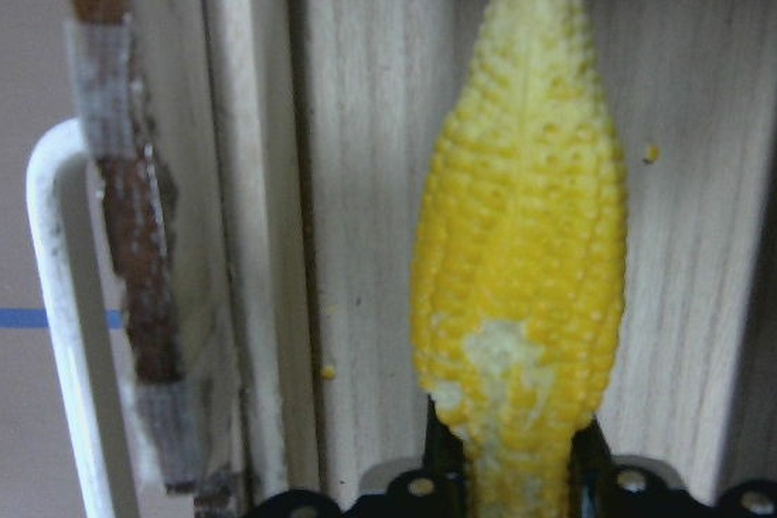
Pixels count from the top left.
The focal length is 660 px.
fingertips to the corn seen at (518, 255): 6.2 cm
